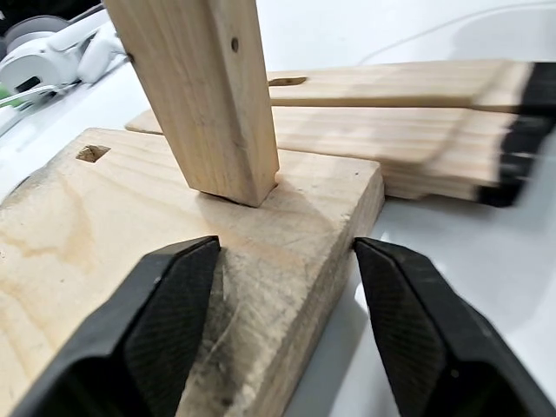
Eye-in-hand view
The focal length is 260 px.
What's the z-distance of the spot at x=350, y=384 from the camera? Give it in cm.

The camera is 8.7 cm from the spot at x=350, y=384.

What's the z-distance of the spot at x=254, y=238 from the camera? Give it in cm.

The camera is 9.7 cm from the spot at x=254, y=238.

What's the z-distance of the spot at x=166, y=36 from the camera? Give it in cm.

The camera is 7.6 cm from the spot at x=166, y=36.

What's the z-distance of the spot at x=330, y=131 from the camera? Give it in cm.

The camera is 13.3 cm from the spot at x=330, y=131.

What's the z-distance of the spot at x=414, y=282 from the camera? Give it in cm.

The camera is 6.1 cm from the spot at x=414, y=282.

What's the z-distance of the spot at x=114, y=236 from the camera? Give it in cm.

The camera is 12.1 cm from the spot at x=114, y=236.

